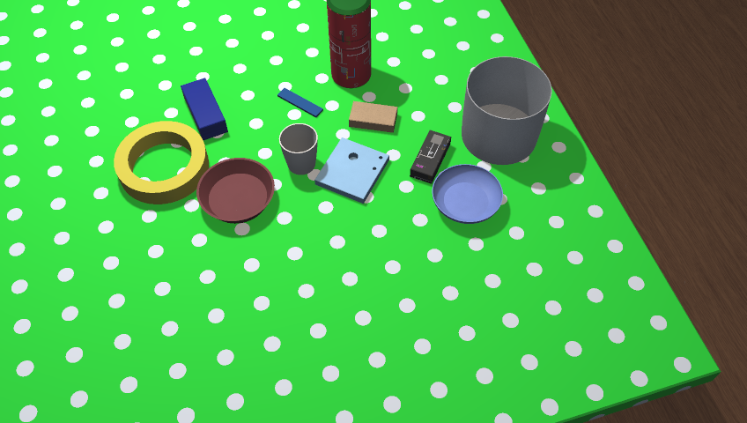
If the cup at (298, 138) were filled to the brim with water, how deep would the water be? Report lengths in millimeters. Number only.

47

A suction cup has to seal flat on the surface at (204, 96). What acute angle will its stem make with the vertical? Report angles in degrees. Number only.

0

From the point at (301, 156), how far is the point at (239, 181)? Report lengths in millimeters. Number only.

88

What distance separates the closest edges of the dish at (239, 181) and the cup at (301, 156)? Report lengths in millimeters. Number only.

24

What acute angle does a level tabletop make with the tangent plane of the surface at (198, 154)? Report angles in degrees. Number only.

0

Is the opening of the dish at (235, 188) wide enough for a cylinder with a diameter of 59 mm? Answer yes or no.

yes

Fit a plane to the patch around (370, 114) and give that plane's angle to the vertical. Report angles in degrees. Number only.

90

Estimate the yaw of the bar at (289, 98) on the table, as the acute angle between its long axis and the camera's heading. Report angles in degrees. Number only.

55

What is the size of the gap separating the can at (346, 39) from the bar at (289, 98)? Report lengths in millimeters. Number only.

44

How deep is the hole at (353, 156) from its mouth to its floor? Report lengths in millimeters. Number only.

9

